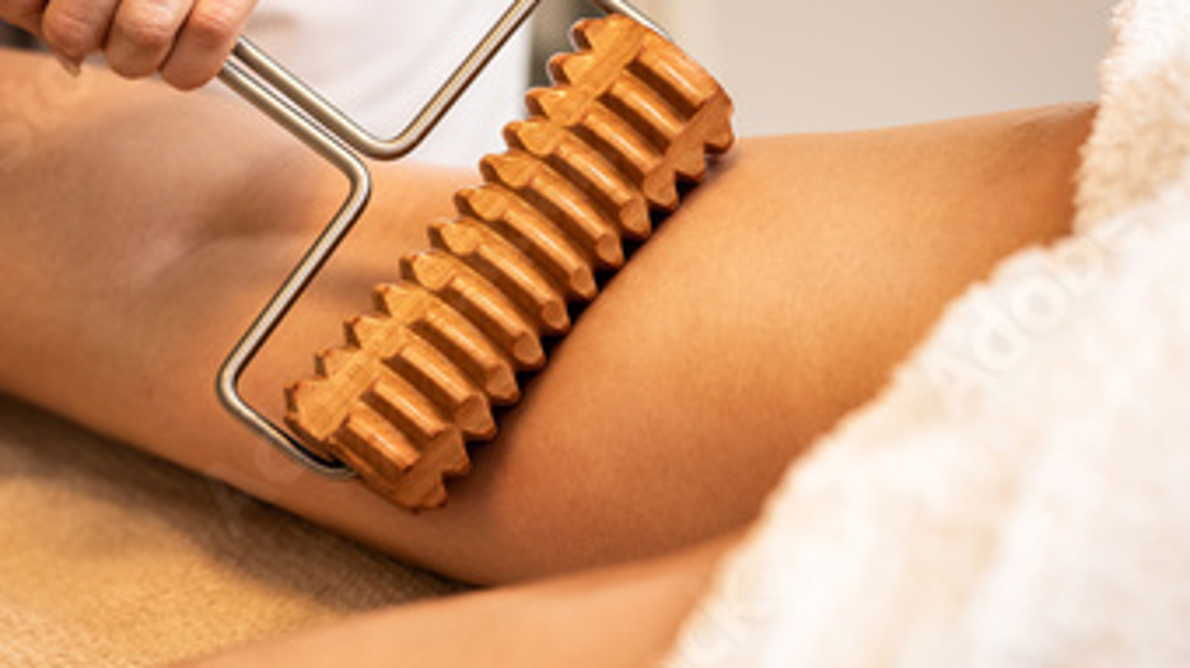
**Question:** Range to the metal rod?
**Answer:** I'd say 766 millimetres.

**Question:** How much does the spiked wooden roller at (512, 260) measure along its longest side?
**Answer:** Roughly 151 millimetres at its longest.

